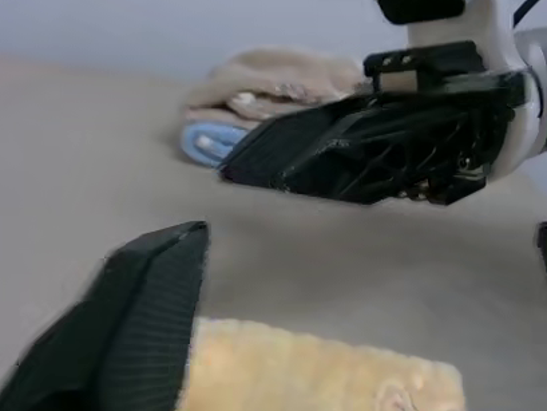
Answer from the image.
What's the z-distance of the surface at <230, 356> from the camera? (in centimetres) about 22.1 centimetres
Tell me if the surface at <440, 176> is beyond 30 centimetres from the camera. no
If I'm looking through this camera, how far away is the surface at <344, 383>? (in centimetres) about 21.0 centimetres
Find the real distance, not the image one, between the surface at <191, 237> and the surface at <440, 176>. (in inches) about 5.4 inches
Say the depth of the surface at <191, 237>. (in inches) about 3.7 inches
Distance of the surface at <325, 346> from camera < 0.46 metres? yes
